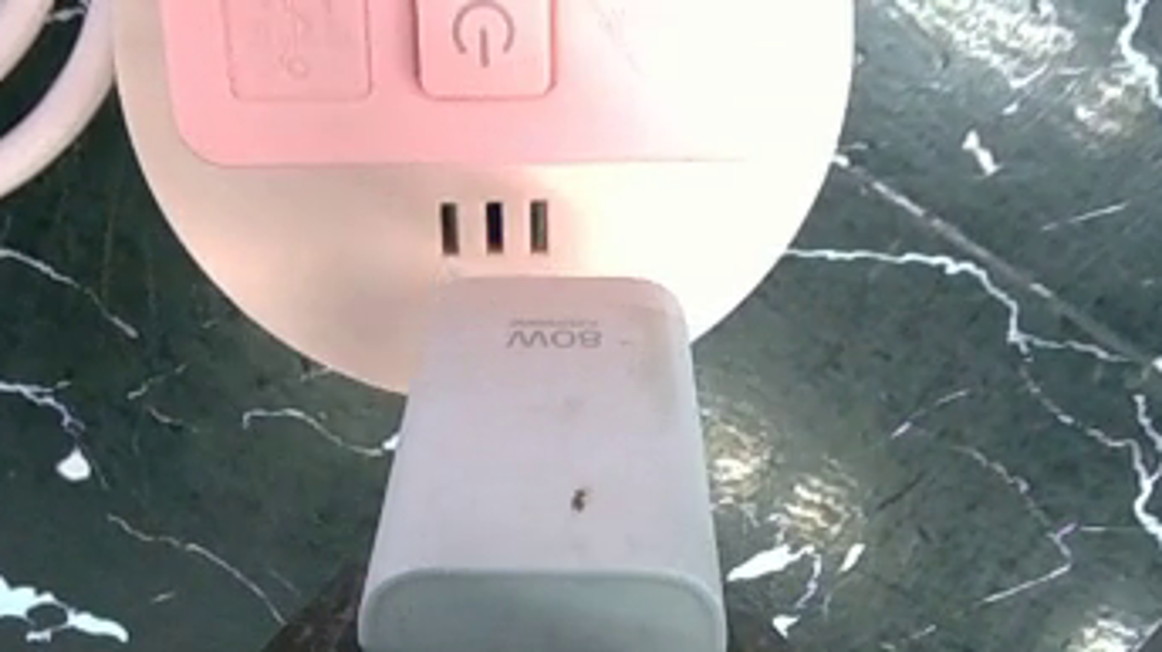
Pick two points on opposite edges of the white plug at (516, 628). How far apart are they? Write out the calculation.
Real size ≈ 3.1 cm
Opposite edges: (359, 628), (724, 628)
Size in the image = 724 - 359 = 365 px
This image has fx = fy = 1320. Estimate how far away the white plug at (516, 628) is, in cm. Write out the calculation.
Depth = focal length · real size / size in the image = 1320 · 3.1 / 365 = 11.2 cm
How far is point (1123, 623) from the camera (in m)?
0.26
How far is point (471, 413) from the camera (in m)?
0.13
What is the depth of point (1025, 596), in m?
0.25
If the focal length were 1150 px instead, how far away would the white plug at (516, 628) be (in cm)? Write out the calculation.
Depth = focal length · real size / size in the image = 1150 · 3.1 / 365 = 9.8 cm
